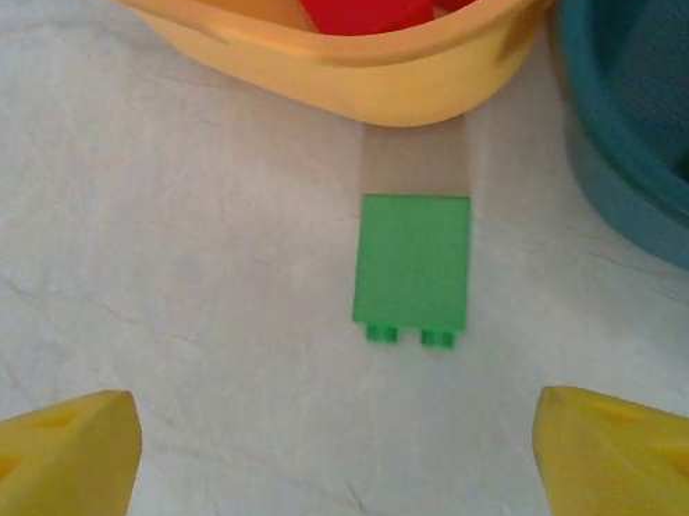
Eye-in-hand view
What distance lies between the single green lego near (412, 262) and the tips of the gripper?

6.9 centimetres

